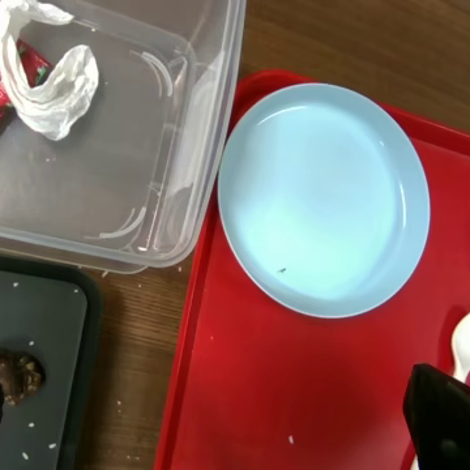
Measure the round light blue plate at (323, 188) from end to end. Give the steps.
Actual size ~ 18.5 cm
Edge pixels: (323, 85), (323, 316)
Size in the image = 316 - 85 = 231 px
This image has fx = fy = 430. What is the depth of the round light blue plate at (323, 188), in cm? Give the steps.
Distance from the camera = focal length * actual size / size in the image = 430 * 18.5 / 231 = 34.4 cm
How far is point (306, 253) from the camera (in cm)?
33.9
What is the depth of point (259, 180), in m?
0.335
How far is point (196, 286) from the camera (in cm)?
31.1
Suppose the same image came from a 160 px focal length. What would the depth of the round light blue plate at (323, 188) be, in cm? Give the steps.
Distance from the camera = focal length * actual size / size in the image = 160 * 18.5 / 231 = 12.8 cm
